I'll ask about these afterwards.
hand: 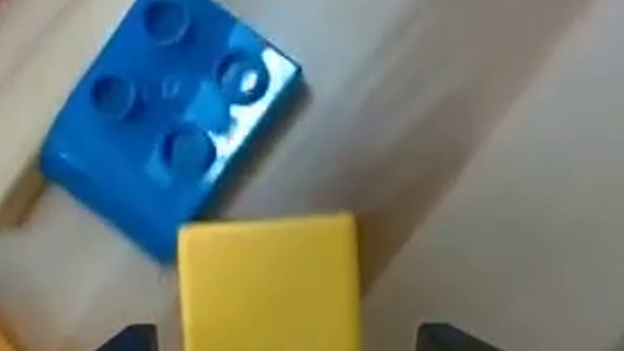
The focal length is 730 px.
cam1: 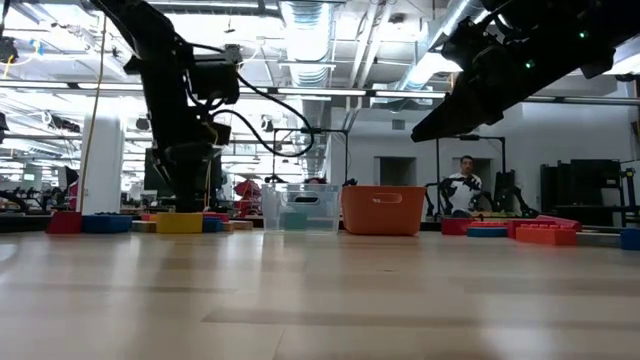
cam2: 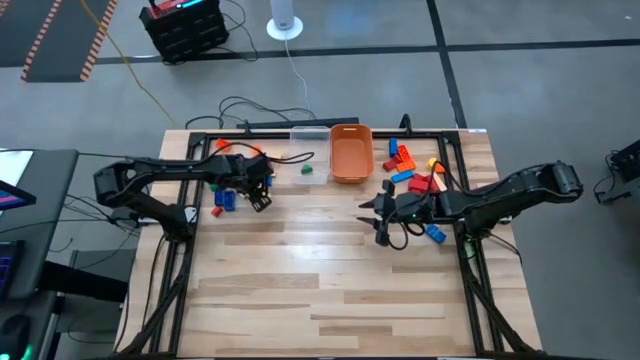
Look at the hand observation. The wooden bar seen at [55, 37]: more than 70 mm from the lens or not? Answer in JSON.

{"result": true}

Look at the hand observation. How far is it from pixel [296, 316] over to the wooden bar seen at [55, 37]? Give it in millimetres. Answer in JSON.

{"result_mm": 70}

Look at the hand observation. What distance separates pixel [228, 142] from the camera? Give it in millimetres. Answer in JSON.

{"result_mm": 132}

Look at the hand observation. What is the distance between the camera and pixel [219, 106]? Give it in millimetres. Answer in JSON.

{"result_mm": 132}

